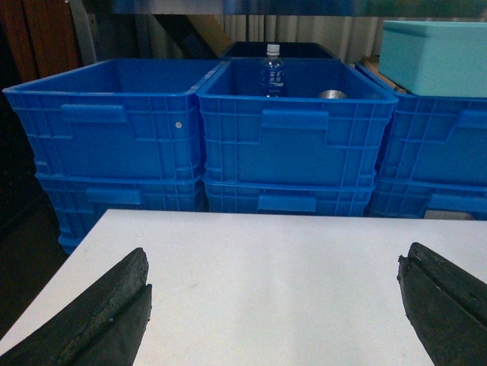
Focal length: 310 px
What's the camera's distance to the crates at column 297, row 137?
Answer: 19.9 inches
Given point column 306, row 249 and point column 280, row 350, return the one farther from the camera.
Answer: Point column 306, row 249
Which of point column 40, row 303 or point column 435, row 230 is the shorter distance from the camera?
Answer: Point column 40, row 303
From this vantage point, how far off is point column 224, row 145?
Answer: 20.6 inches
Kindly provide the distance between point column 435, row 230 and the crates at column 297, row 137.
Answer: 11.4 inches
